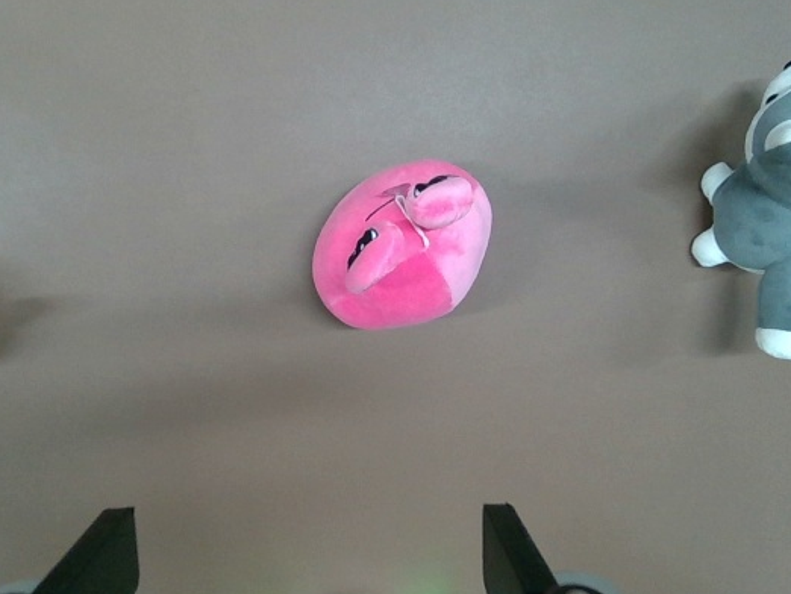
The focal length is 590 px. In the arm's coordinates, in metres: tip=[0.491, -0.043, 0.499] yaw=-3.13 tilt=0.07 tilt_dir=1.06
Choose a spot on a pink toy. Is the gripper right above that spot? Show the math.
Pink toy: pixel (400, 246)
Where the gripper would land: (348, 290)
Offset right in the image ≈ 0.045 m
Offset up in the image ≈ 0.045 m
Image right, in the arm's axes = (cos(yaw), sin(yaw)) = (cos(-3.13), sin(-3.13)) = (-1.000, -0.012)
Image up, in the arm's axes = (-sin(yaw), cos(yaw)) = (0.012, -1.000)
Move = offset right × image right + offset up × image up = 0.045 × (-1.000, -0.012) + 0.045 × (0.012, -1.000) = (-0.044, -0.046) m
New position = tip + move = (0.491, -0.043) + (-0.044, -0.046) = (0.447, -0.089) m
Distance to move = √((-0.044)² + (-0.046)²) = 0.064 m
Lined up (within 0.02 m)? 0.064 ≥ 0.02, so no
